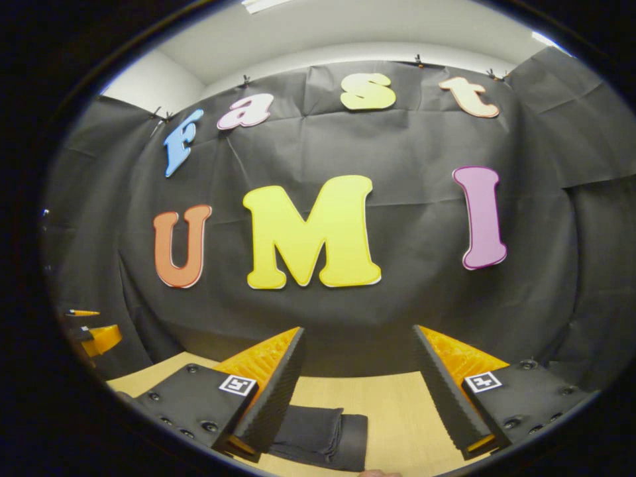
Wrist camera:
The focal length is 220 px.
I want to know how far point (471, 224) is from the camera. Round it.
Maybe 44 cm.

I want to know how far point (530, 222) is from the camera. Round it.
Maybe 40 cm.

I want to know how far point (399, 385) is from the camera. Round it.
Maybe 45 cm.

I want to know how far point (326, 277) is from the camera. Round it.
Maybe 50 cm.

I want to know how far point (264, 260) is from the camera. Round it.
Maybe 54 cm.

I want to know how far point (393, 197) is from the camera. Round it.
Maybe 49 cm.

